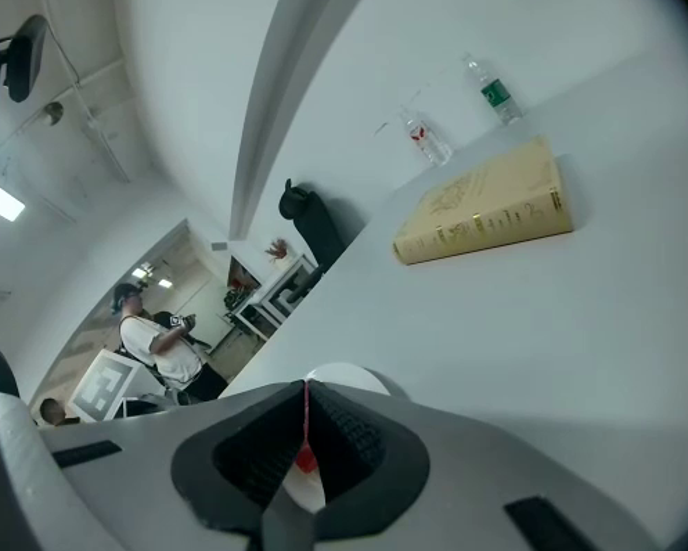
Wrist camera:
pixel of the plate:
column 350, row 380
measured depth of the point at column 489, row 337:
14.0 centimetres
nearer the camera, the point at column 162, row 213 or the point at column 302, row 472:
The point at column 302, row 472
